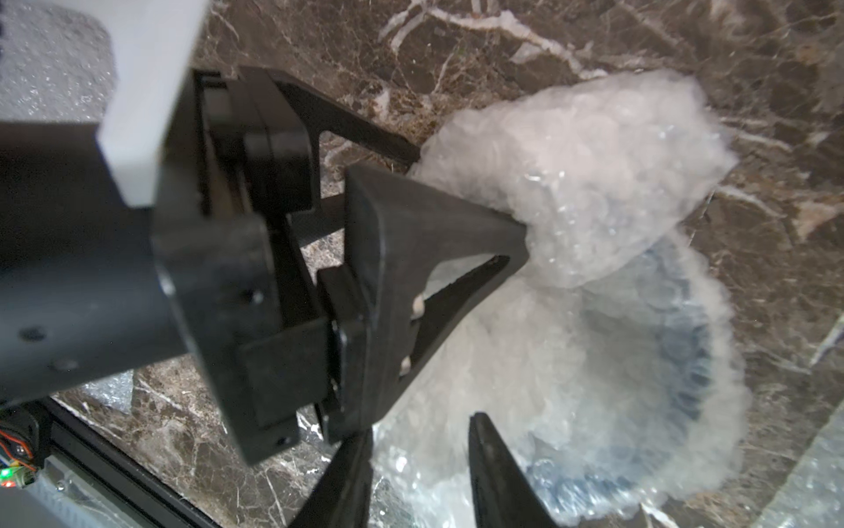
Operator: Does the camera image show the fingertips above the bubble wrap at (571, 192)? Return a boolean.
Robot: false
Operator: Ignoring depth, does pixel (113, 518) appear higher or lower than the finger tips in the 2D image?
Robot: lower
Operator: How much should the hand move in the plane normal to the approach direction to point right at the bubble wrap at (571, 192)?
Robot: right: 0.044 m, up: 0.066 m
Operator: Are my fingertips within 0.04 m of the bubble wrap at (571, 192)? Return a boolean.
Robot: false
